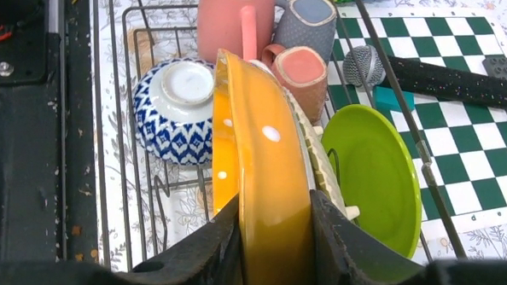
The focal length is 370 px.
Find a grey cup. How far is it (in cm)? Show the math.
Pixel: (307, 22)
Edges: (279, 22), (335, 29)
Size in pixels = √((335 - 279)² + (29 - 22)²) = 56 px
Real size ≈ 5.5 cm
Depth = focal length · real size / size in pixels = 370 · 5.5 / 56 = 36.3 cm
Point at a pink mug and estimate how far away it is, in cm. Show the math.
Pixel: (235, 20)
Edges: (198, 8), (274, 8)
Size in pixels = 274 - 198 = 76 px
Real size ≈ 7.3 cm
Depth = focal length · real size / size in pixels = 370 · 7.3 / 76 = 35.5 cm
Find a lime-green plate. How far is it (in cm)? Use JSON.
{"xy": [378, 176], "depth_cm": 29.3}
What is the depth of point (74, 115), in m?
0.388
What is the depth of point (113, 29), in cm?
43.5
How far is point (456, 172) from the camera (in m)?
0.442
